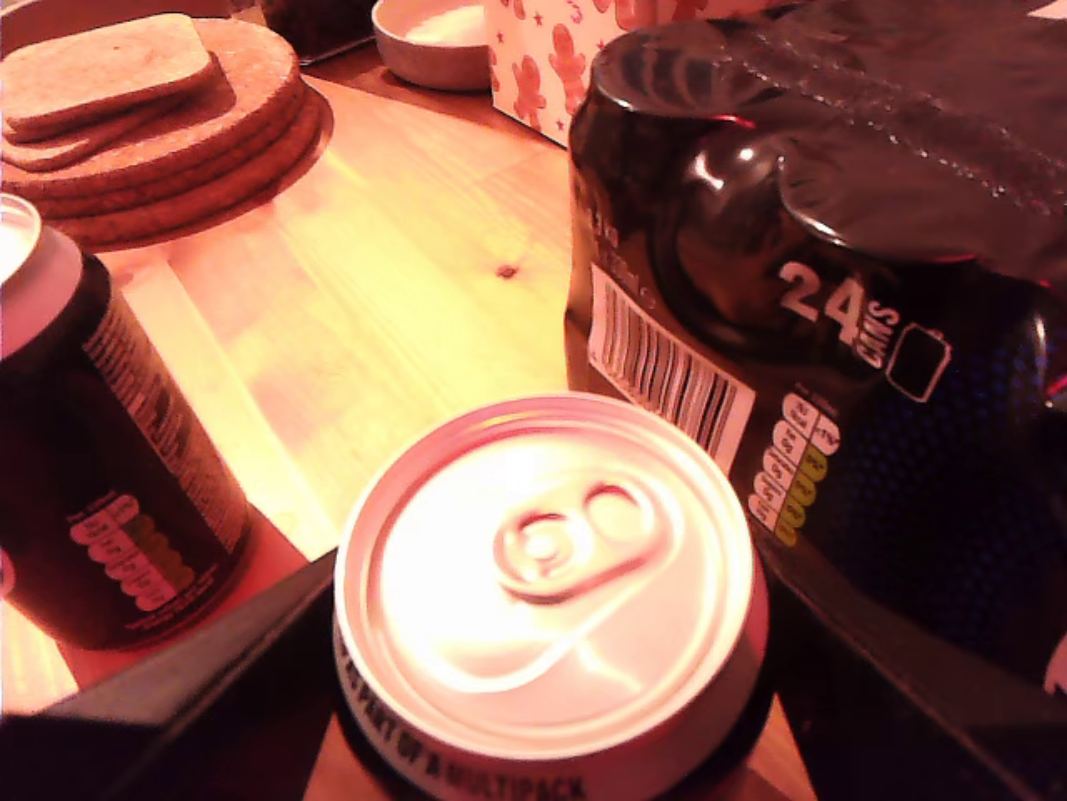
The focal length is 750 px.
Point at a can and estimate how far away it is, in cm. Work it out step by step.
Position in the image: (551, 591)
Endpoints: (335, 596), (766, 596)
Size in pixels = 766 - 335 = 431 px
Physical size ≈ 5.5 cm
Depth = focal length · physical size / size in pixels = 750 · 5.5 / 431 = 9.6 cm
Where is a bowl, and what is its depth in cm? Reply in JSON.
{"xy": [420, 25], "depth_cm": 48.3}
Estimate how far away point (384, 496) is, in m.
0.105
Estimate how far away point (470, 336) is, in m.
0.300
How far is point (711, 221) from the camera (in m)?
0.162
